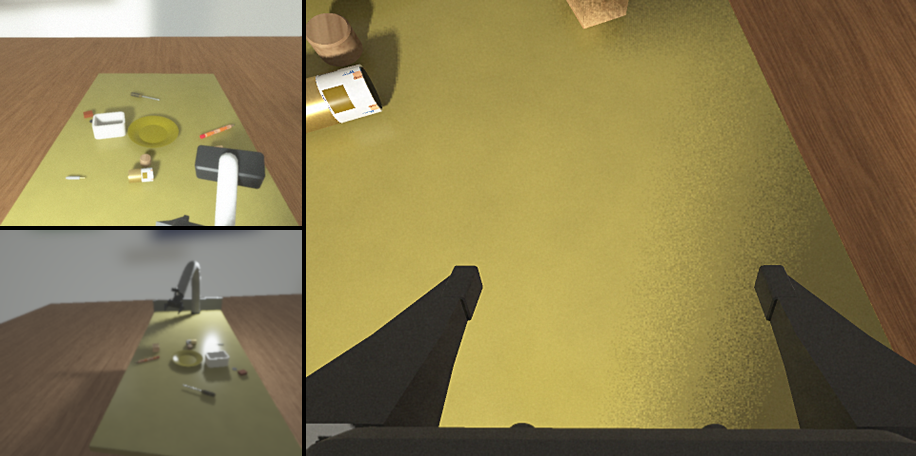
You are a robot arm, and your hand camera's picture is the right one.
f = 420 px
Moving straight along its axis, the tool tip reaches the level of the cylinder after 8.5 inches.
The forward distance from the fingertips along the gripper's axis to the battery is 6.7 inches.
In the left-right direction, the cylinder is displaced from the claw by 8.0 inches left.
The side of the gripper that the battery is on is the left.
